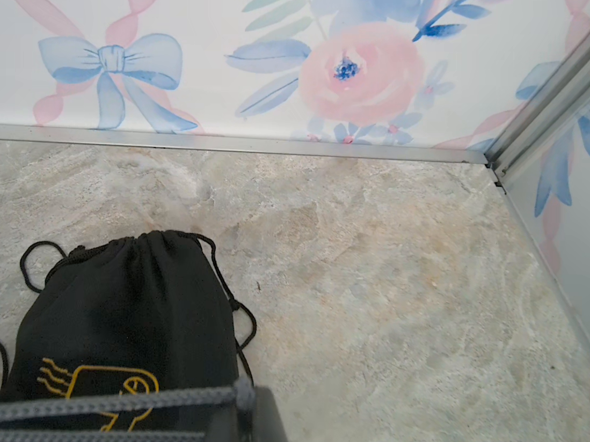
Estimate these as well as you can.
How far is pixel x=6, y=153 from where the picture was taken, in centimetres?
36.2 centimetres.
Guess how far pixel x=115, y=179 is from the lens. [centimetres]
37.8 centimetres.
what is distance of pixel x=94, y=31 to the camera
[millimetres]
299 millimetres.
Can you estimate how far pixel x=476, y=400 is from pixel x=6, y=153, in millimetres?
518 millimetres.
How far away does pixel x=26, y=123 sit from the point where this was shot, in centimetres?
35.0 centimetres.
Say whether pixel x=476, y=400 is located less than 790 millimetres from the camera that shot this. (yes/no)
Yes.
